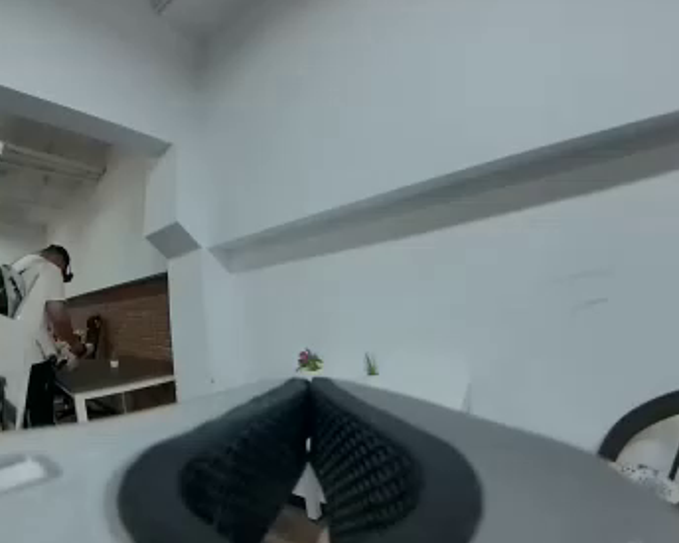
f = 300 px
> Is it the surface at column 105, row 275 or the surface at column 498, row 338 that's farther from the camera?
surface at column 105, row 275
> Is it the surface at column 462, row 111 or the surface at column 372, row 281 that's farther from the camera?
surface at column 372, row 281
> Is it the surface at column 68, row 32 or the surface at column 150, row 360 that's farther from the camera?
surface at column 150, row 360
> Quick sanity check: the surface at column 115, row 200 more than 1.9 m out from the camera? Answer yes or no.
Yes.
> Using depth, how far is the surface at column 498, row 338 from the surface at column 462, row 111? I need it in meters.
0.82
